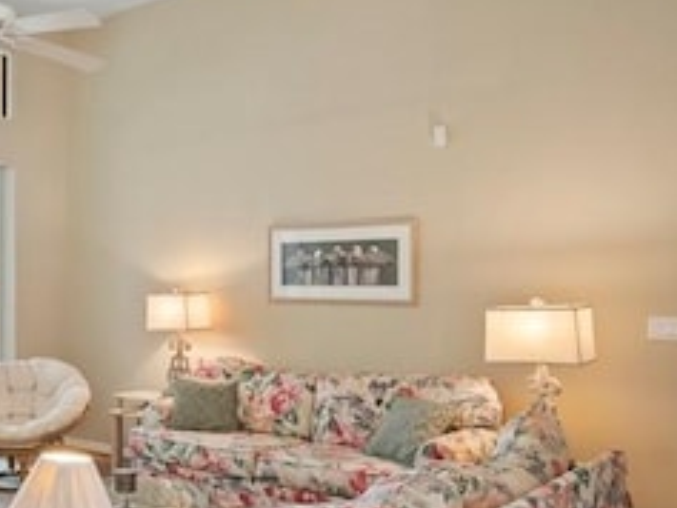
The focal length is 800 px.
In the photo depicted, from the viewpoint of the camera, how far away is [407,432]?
439 centimetres

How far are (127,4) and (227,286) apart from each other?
8.29 ft

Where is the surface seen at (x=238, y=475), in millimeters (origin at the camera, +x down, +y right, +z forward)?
(1259, -583, 4440)

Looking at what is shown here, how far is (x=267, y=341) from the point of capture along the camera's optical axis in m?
5.75

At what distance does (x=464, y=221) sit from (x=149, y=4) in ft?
10.5

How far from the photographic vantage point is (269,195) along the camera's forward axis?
5.81 m

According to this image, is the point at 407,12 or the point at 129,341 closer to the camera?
the point at 407,12

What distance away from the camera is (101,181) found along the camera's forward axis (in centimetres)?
668

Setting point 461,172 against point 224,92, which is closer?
point 461,172

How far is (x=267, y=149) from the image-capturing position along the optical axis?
5832mm

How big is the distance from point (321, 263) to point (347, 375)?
816mm

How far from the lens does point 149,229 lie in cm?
636

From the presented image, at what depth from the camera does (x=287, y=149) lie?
5.74 meters

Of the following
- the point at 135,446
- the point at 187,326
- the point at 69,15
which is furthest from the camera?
the point at 187,326

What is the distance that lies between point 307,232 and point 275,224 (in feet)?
0.94

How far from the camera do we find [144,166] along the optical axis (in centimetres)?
643

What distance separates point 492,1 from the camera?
16.6 feet

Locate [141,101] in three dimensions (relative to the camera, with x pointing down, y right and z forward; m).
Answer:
(-1.27, -1.66, 6.48)

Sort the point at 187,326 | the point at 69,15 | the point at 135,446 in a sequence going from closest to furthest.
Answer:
1. the point at 69,15
2. the point at 135,446
3. the point at 187,326

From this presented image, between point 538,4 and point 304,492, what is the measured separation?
3.02m

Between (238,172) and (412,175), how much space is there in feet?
4.52

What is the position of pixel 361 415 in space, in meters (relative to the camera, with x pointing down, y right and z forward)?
(0.96, 0.10, 4.82)
